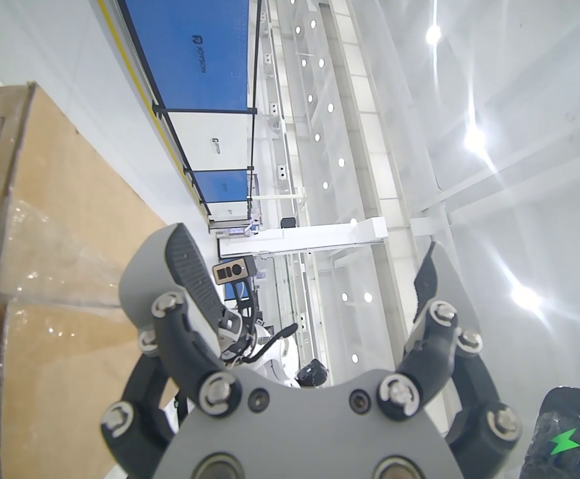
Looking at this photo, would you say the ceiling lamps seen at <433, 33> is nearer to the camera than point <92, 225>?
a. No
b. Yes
a
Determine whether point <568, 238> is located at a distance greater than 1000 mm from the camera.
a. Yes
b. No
a
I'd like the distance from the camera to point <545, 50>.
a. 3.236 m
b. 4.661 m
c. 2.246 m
c
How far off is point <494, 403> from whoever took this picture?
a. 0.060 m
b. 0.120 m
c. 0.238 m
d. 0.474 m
a
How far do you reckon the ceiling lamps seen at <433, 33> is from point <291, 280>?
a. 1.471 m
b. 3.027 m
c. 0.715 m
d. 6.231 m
d
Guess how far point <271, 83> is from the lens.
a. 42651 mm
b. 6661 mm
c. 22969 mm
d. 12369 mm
b
